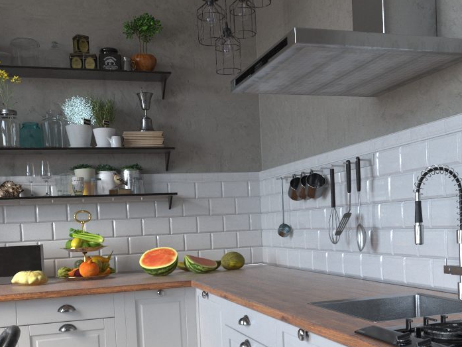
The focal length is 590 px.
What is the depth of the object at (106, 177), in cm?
387.3
